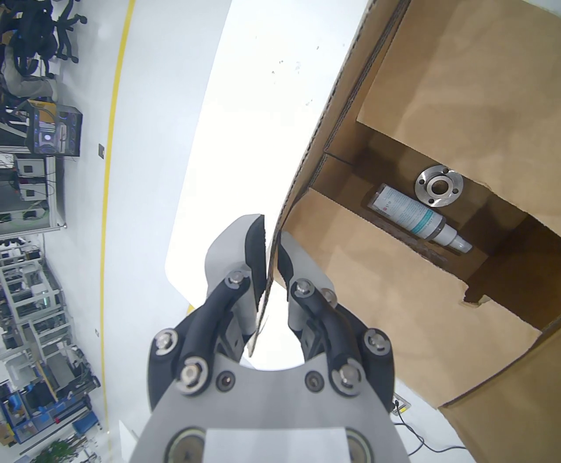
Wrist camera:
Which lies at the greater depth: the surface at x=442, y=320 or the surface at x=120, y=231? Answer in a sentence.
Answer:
Of the surface at x=442, y=320 and the surface at x=120, y=231, the one with the larger depth is the surface at x=120, y=231.
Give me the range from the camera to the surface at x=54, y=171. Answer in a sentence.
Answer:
The camera sees the surface at x=54, y=171 at a depth of 2.34 meters.
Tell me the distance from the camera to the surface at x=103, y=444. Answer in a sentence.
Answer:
From the lens, the surface at x=103, y=444 is about 4.13 meters away.
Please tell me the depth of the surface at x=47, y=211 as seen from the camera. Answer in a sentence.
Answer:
The distance between the lens and the surface at x=47, y=211 is 2.47 meters.
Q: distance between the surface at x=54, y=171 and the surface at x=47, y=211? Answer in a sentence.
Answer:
The vector from the surface at x=54, y=171 to the surface at x=47, y=211 has a length of 0.54 meters.
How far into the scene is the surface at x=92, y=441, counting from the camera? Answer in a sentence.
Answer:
Looking through the camera, the surface at x=92, y=441 is about 4.06 meters away.
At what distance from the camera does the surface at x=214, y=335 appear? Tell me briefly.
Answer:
The scene depth at the surface at x=214, y=335 is 0.07 meters.
